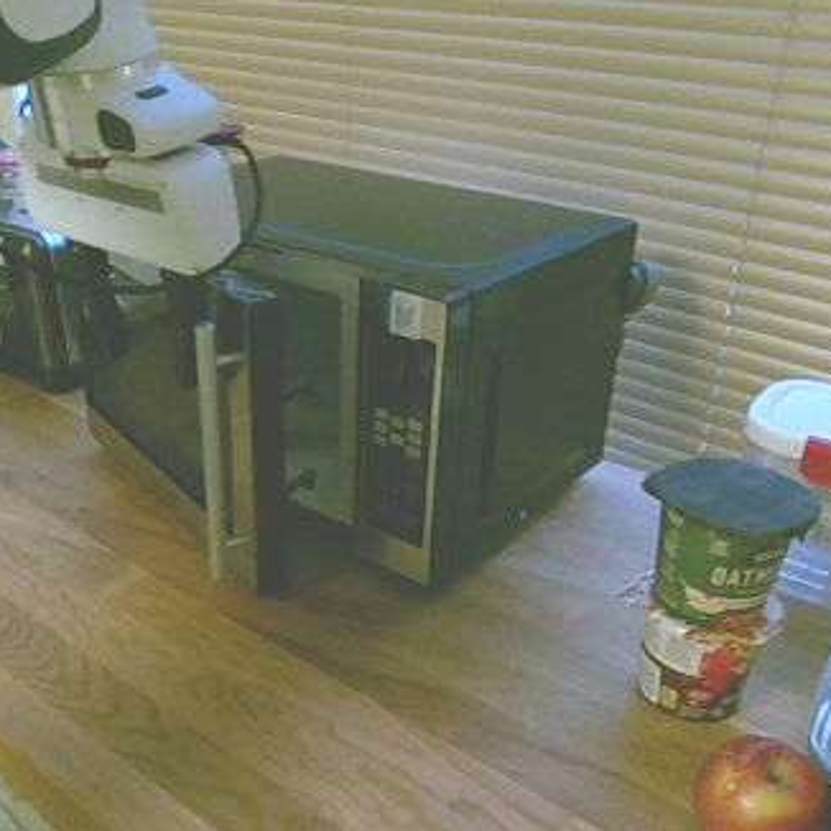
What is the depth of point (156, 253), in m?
0.659
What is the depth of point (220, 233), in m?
0.632
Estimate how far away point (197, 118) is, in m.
0.607
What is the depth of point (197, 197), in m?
0.614
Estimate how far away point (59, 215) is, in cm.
71.9
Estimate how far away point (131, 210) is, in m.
0.656
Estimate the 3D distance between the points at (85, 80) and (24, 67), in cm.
7.0
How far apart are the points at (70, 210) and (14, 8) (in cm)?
19.7
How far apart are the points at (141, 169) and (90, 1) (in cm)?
9.4
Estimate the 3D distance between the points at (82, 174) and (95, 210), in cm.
2.4
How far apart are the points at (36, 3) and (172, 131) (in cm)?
10.0
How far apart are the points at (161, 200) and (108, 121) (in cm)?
5.6
